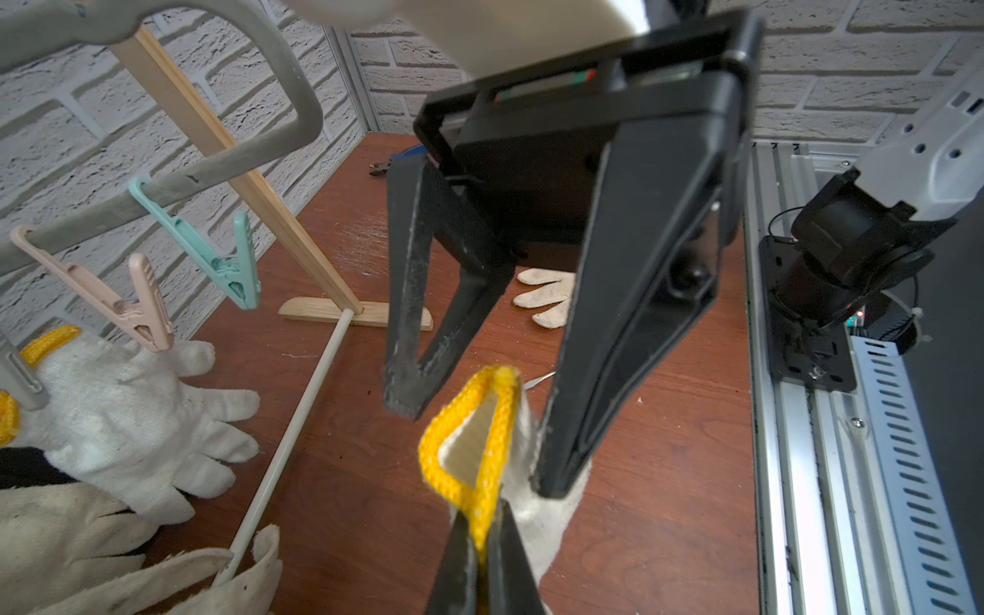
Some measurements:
Prompt: whats the distance to the pink peg at (123, 303) from the gripper fingers
(in cm) Return JSON.
Response: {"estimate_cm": 23.8}

